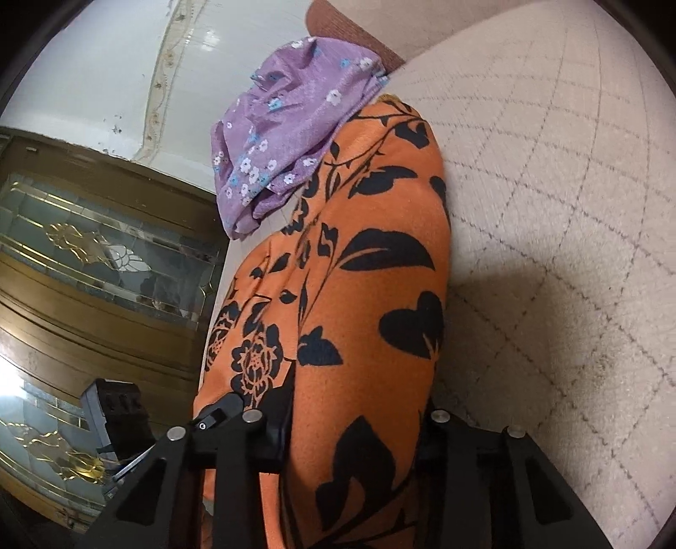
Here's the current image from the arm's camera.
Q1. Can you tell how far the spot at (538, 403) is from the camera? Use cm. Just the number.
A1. 7.2

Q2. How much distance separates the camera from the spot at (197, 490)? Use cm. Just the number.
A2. 5.4

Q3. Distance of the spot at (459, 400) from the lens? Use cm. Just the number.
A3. 10.0

